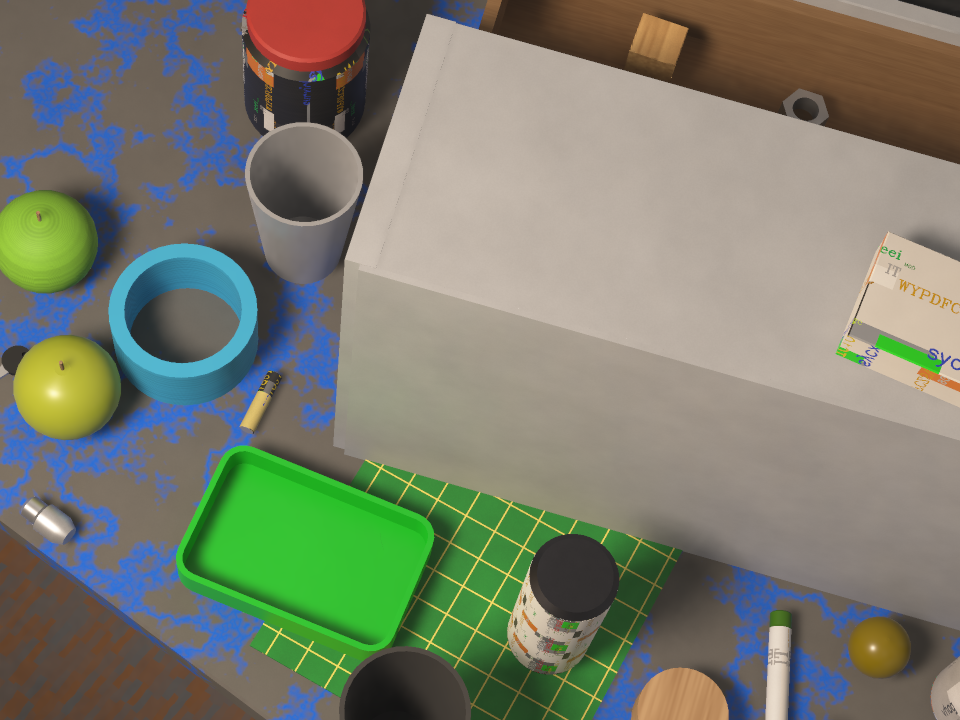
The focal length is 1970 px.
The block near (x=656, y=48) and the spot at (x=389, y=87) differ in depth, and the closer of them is the block near (x=656, y=48).
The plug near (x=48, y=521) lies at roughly 1.25 m from the camera.
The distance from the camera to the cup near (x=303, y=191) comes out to 1.34 m.
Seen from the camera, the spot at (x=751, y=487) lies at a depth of 1.18 m.
